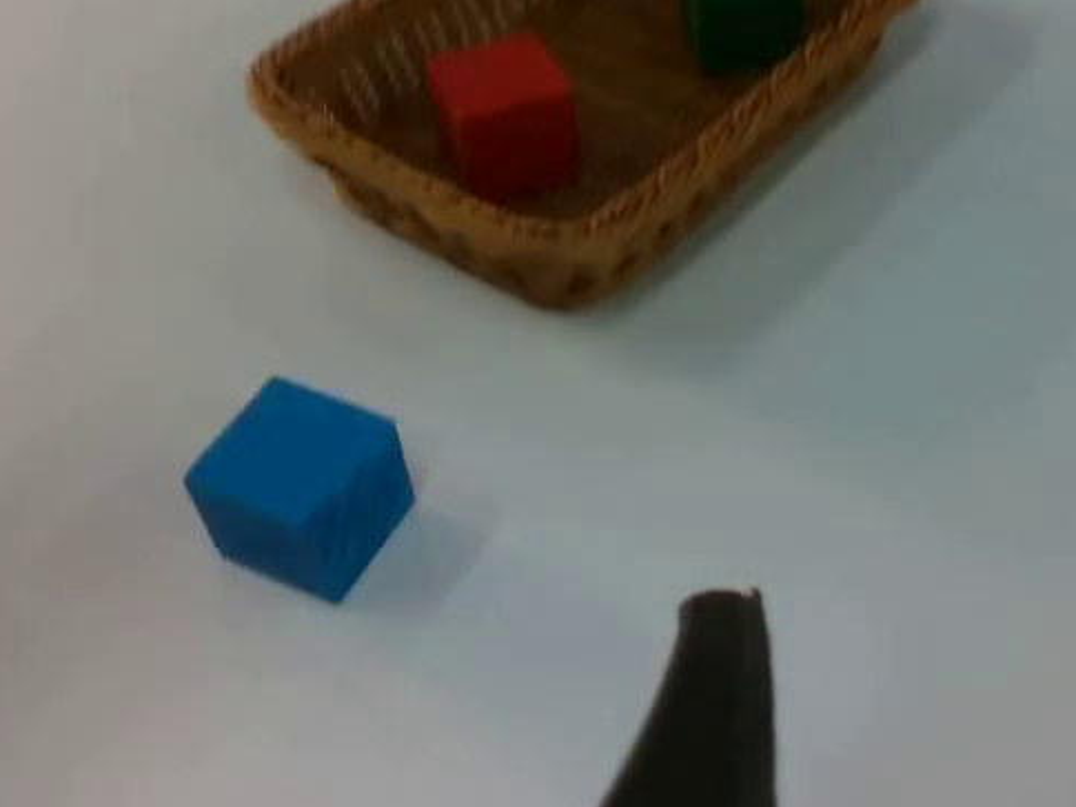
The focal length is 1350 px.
Prompt: If you subtract the horizontal image position of the blue cube near (300,491) from that of the red cube near (502,94), measured from the left edge, is the result positive?
Response: Yes.

Prompt: Turn the picture a quarter turn clockwise: would the red cube near (502,94) be above or below the blue cube near (300,491)?
Response: Below.

Prompt: If a banner gradually covered the image from the bottom up, which of the blue cube near (300,491) or the red cube near (502,94) would be hidden first?
Response: The blue cube.

